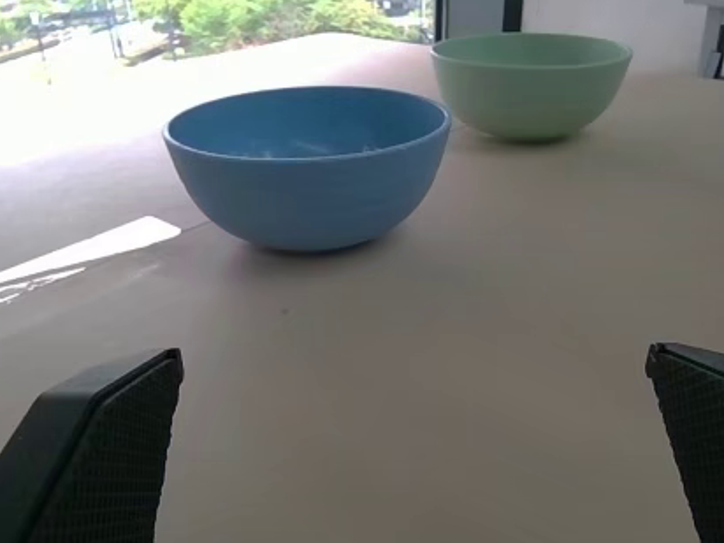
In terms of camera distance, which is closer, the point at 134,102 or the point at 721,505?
the point at 721,505

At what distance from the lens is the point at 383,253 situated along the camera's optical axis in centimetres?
33.4

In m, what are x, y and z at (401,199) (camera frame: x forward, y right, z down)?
(0.331, 0.019, -0.034)

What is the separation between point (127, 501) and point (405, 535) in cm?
10.9

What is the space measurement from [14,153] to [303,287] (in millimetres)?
359

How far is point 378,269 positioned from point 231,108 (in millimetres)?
141

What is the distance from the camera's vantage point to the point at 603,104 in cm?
48.3

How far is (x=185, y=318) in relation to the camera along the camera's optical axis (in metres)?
0.29

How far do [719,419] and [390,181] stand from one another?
0.794 ft

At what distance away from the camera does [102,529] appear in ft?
0.23

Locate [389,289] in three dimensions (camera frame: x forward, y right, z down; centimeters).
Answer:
(30.0, 1.2, 0.8)

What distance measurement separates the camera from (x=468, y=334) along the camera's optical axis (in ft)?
0.86

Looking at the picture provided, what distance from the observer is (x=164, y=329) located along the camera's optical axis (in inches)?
10.98

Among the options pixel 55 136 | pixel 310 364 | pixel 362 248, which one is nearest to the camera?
pixel 310 364

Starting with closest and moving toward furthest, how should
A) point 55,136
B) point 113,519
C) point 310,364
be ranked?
point 113,519, point 310,364, point 55,136

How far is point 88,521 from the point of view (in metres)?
0.07

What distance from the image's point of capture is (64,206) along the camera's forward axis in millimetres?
423

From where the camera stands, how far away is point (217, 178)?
0.31 metres

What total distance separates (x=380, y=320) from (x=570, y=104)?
26.6 centimetres

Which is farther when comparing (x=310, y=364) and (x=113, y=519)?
(x=310, y=364)

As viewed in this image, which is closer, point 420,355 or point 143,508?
point 143,508

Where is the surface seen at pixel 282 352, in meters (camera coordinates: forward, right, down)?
(0.257, -0.029, 0.030)

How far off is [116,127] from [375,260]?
37.0 centimetres
